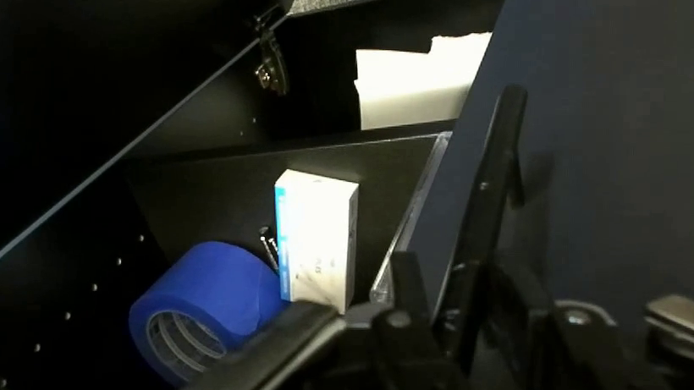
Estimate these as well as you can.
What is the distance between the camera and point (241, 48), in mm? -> 709 millimeters
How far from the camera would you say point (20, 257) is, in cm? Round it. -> 43 centimeters
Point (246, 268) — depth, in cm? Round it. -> 50 centimeters
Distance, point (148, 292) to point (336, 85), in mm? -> 417 millimeters
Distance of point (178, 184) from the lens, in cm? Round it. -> 50 centimeters
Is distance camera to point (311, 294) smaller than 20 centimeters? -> no
